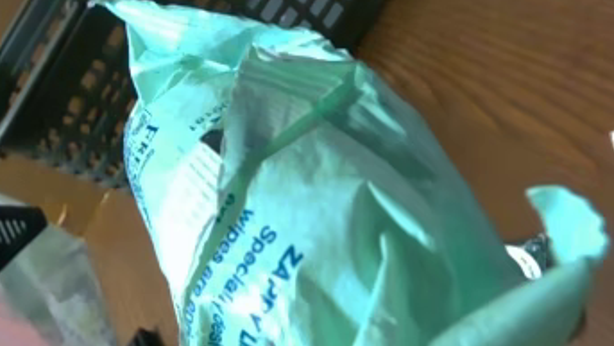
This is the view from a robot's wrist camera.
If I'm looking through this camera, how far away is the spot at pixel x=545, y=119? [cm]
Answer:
~44.3 cm
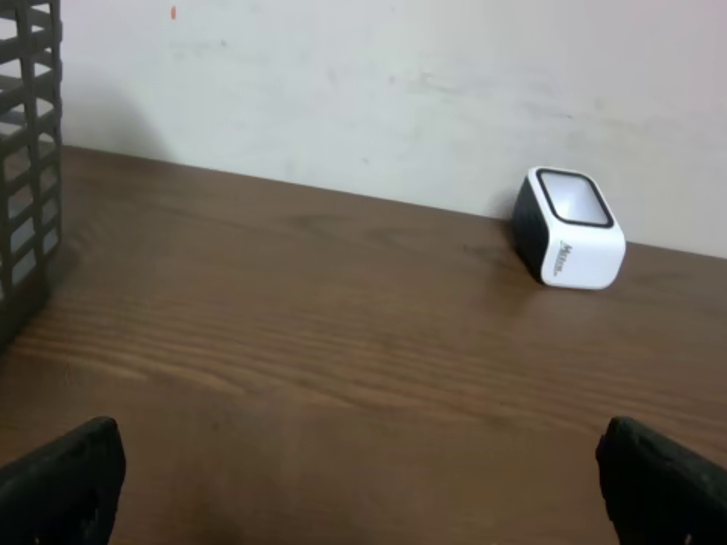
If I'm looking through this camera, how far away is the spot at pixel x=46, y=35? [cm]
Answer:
~26.9 cm
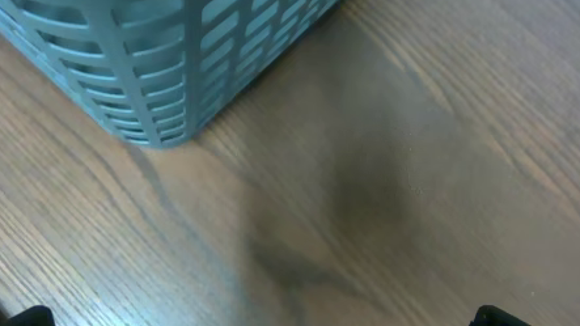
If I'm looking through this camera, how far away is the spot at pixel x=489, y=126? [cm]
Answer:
~41.0 cm
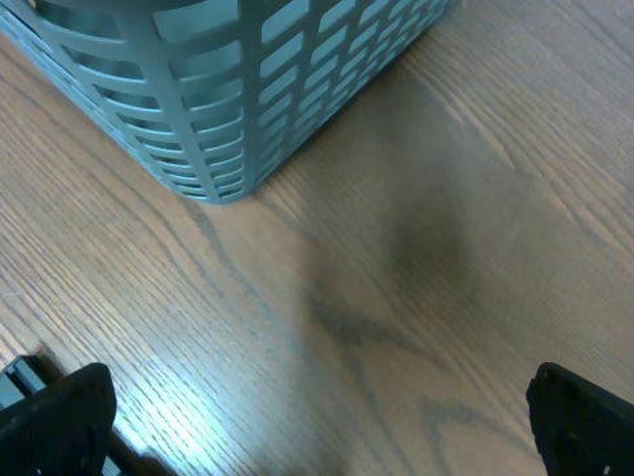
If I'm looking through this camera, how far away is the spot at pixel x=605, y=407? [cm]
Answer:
~7.2 cm
